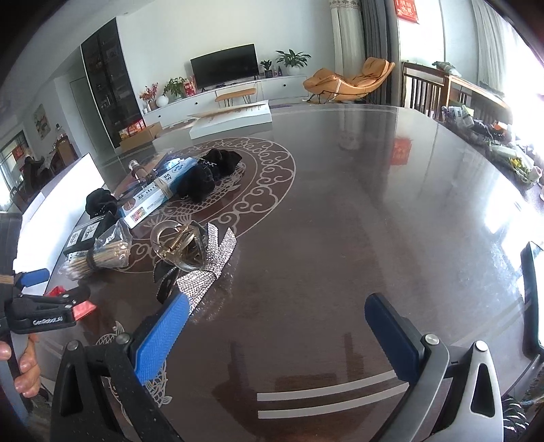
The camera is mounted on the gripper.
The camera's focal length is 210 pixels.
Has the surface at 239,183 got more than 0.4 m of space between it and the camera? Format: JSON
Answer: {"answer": false}
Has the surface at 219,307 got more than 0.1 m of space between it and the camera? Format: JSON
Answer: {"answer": true}
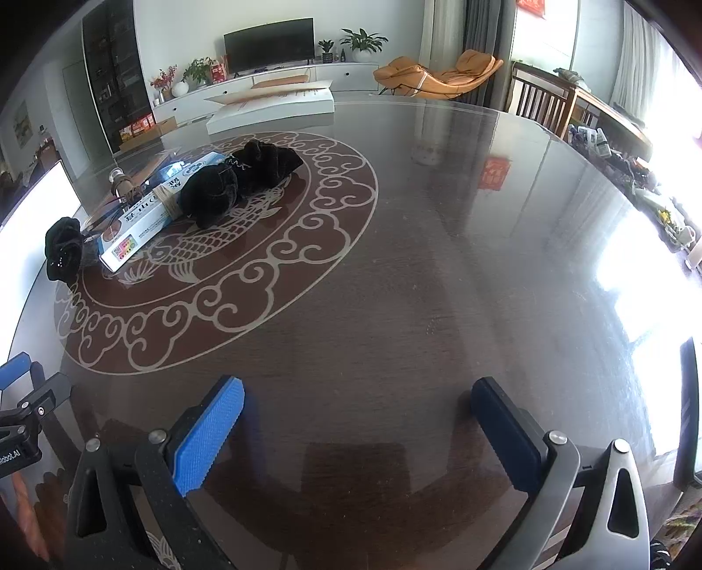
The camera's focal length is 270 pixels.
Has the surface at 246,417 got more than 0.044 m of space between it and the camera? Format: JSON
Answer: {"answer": true}
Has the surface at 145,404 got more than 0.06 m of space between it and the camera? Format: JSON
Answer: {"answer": true}
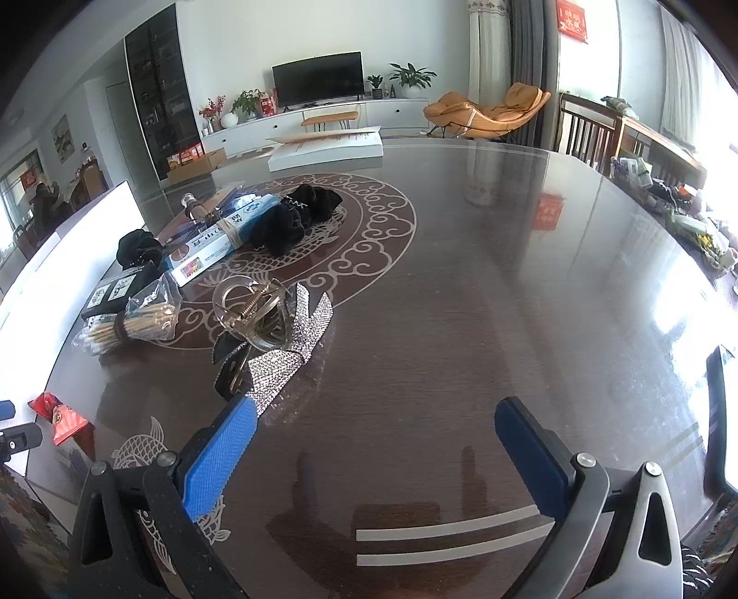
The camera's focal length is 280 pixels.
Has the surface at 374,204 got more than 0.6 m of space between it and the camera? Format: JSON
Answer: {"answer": false}
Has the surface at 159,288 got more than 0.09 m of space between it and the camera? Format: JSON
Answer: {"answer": true}
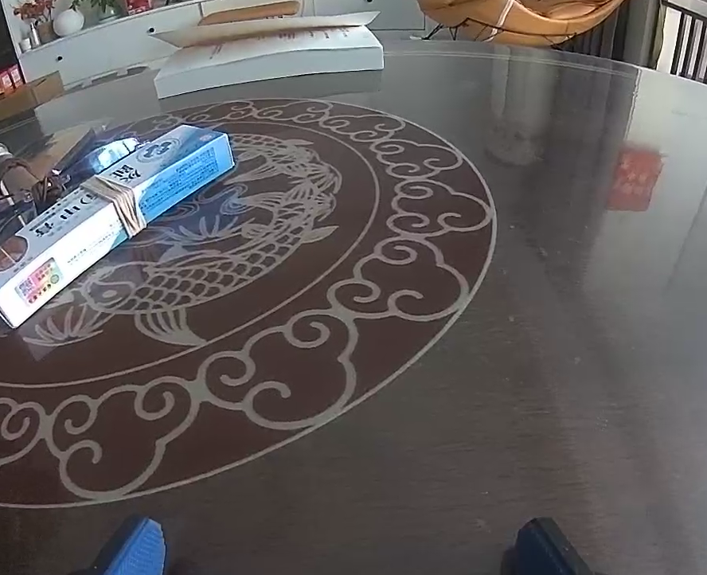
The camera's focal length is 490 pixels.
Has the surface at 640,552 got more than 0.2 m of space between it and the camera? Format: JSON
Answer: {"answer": false}
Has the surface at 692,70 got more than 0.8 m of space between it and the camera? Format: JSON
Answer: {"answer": true}
